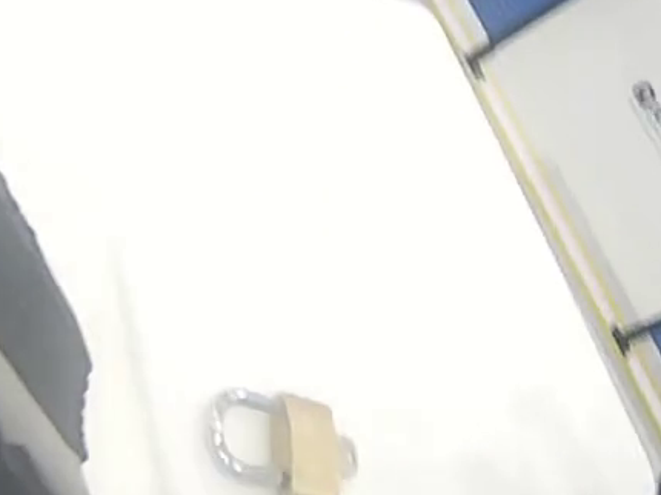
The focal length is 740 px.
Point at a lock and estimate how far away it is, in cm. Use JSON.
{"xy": [308, 468], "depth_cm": 33.7}
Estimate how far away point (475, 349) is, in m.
0.557
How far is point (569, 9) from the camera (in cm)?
334.3
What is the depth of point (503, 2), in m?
3.433
